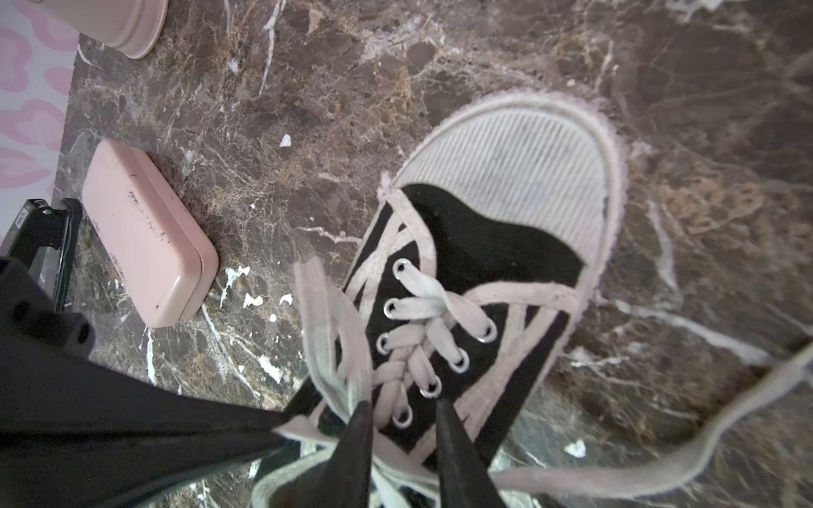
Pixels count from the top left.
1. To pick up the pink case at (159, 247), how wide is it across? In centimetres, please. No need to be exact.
7 cm
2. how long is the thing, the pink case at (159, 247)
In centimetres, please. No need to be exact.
16 cm
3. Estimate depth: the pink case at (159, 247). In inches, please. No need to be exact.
8 in
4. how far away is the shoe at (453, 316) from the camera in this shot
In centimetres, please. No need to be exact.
10 cm
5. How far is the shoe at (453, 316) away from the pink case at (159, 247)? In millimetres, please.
226 mm
